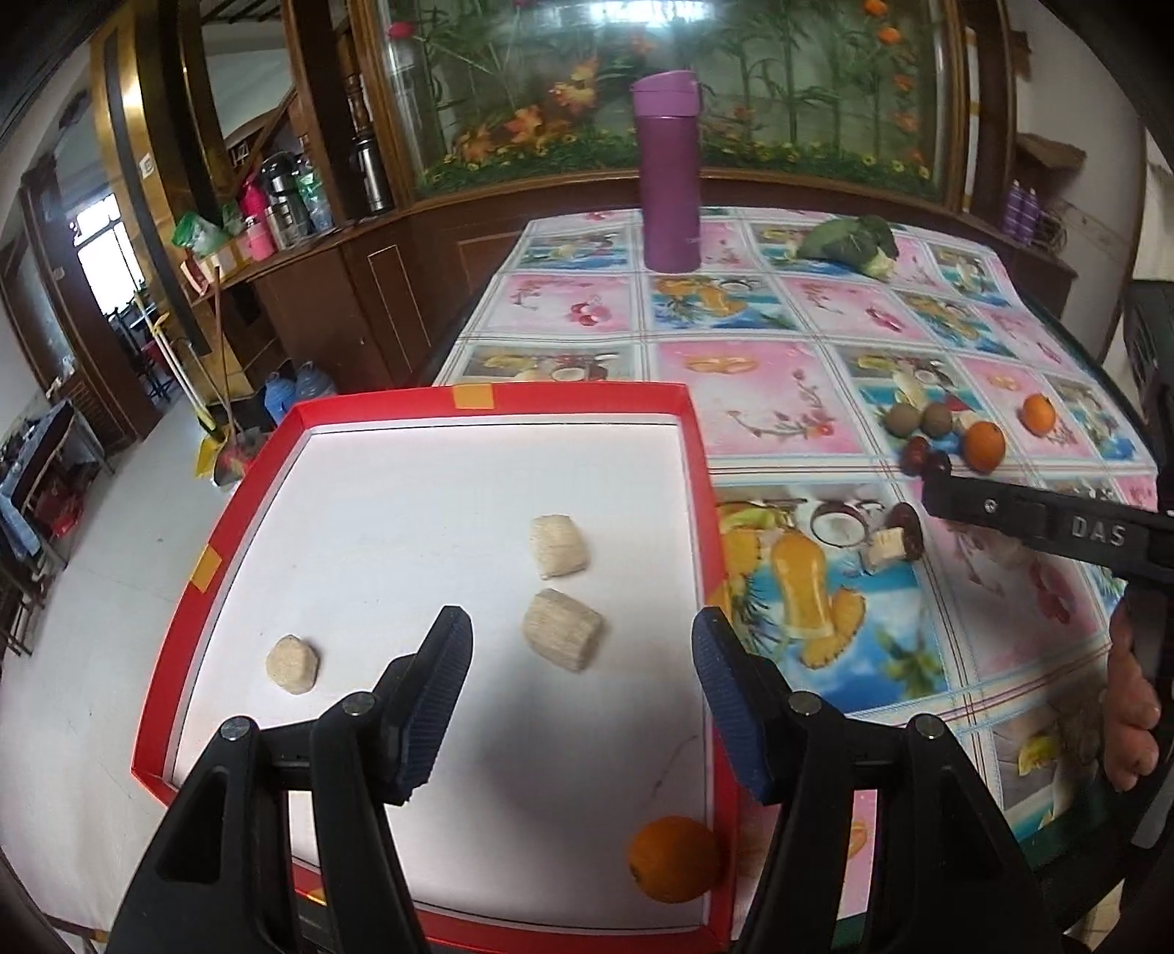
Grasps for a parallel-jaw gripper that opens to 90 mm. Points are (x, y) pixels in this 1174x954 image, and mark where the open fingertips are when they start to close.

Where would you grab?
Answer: [[843, 557], [940, 533]]

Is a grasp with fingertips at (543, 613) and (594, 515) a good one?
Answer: No

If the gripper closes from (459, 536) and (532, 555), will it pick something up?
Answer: No

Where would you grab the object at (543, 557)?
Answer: [[514, 564], [608, 549]]

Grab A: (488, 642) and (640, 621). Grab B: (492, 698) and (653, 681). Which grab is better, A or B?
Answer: A

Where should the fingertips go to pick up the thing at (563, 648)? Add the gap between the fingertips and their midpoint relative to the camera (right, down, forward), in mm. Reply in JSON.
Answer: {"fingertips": [[514, 613], [619, 663]], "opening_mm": 49, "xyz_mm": [-7, 56, 175]}

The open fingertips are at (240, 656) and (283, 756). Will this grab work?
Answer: No

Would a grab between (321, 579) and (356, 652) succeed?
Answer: No

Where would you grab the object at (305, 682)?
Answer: [[251, 699], [349, 626]]

